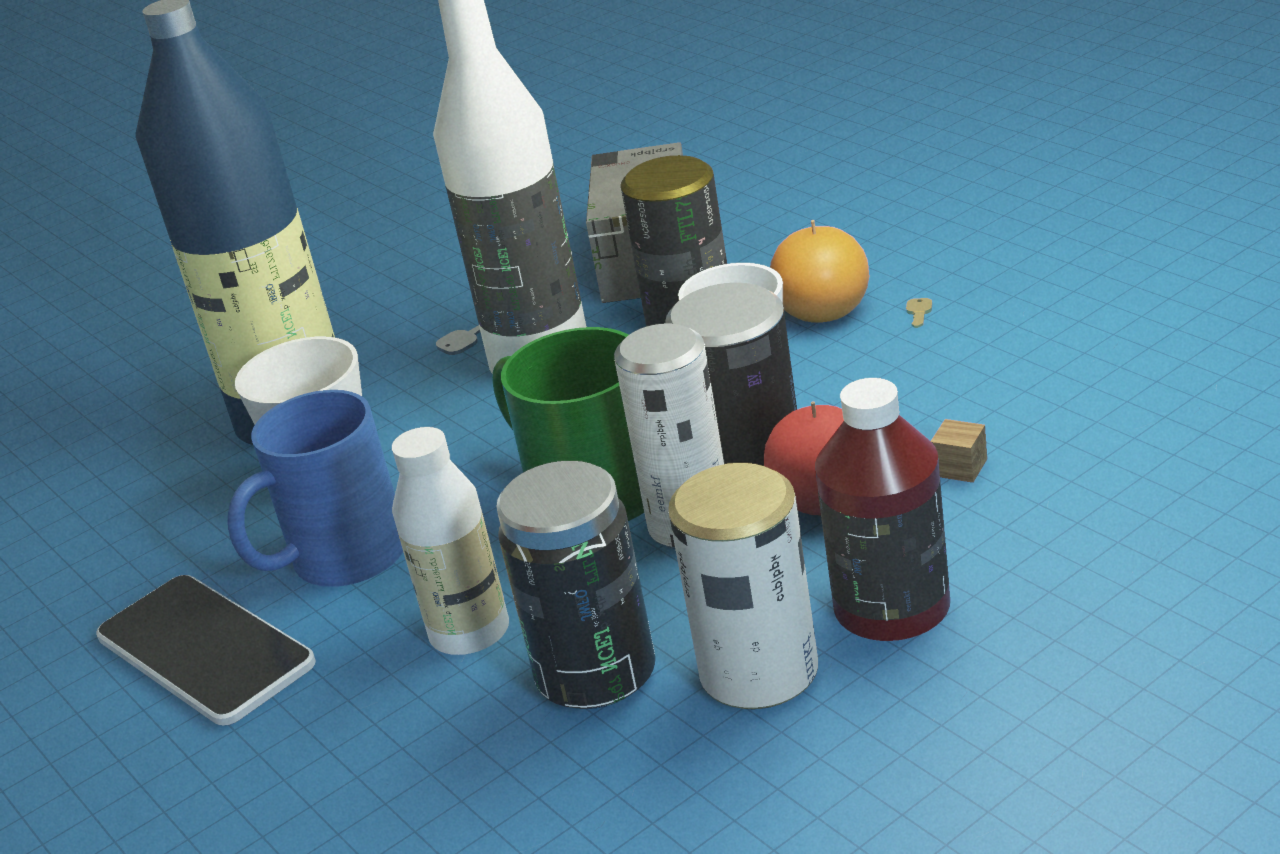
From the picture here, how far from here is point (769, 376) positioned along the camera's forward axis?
1.125 metres

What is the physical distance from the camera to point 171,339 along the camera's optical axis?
1459 millimetres

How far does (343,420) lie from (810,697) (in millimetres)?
360

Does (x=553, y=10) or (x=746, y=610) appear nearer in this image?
(x=746, y=610)

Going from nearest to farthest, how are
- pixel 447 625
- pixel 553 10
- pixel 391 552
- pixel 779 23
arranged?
pixel 447 625
pixel 391 552
pixel 779 23
pixel 553 10

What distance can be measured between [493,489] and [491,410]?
10.0cm

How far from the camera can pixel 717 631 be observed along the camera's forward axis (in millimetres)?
957

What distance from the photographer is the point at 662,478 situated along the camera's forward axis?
1084 millimetres

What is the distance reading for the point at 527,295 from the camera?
127.2cm

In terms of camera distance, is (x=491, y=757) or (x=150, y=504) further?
(x=150, y=504)

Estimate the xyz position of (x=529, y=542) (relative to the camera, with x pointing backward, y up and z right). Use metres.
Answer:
(-0.946, -0.060, -0.057)

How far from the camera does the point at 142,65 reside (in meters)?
2.020

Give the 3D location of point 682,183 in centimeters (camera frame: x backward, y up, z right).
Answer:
(-126.4, 16.9, 2.9)

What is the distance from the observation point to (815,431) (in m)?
1.090

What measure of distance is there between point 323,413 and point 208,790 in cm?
26.1

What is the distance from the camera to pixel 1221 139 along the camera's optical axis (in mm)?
1457

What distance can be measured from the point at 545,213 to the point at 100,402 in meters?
0.394
